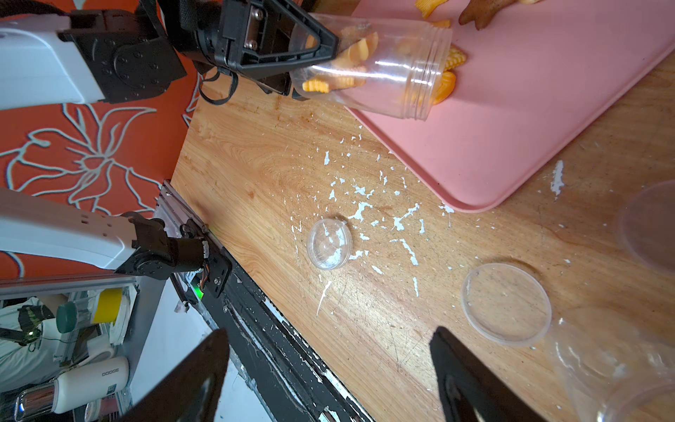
To protect a centred gripper from the lid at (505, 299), on which side should a bumper pad go, left or right? Right
In the unaltered camera image, is the lid to the left or right of the gripper? Right
